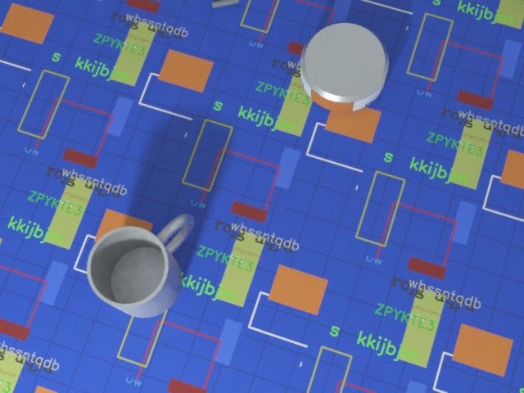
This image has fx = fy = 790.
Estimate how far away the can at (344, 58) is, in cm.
77.2
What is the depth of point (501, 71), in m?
0.791
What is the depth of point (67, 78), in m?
0.809
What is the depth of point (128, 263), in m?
0.753
